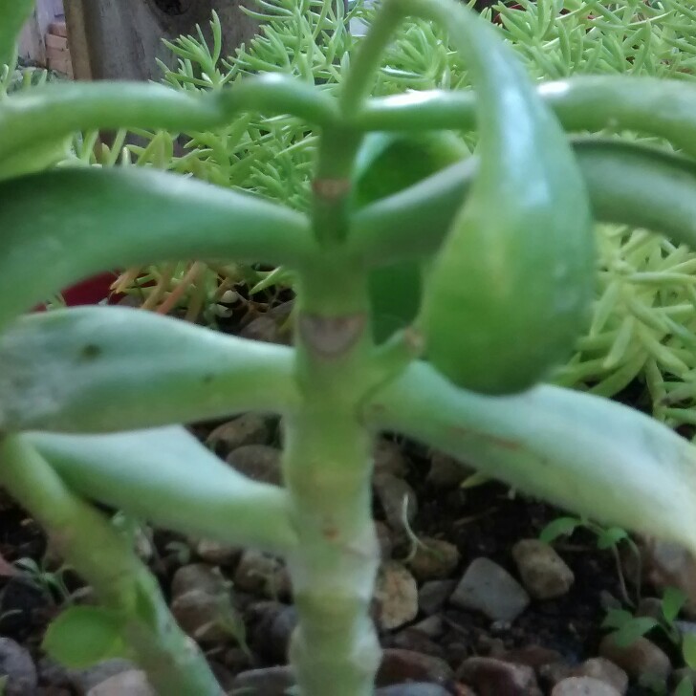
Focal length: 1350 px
1. What distance separates the point at <207, 556> from the green seedling near <602, 544>? Use centimeters. Just the number.
10.4
2. Give the depth of the green seedling near <602, 544> relative to the camera. Use centimeters. Just the number.
32.5
3. camera to the light green foliage near <85, 637> distance pls
Use centimeters. Just the number.
24.4
4. If I'm looking through this camera, how far away is the thick green leaf near <171, 484>? Use centimeters. Just the number.
24.4
5. From this vantage point, how far off is the point at <22, 247>? Use centimeters. Just the number.
18.6
6. Tell me how far it is between the light green foliage near <85, 637> and the thick green leaf near <171, 484>. Use centimeters. Just the number.
3.2
7. Has the point at <230, 504> got more than 10 centimetres of space between it and the camera?
Yes.
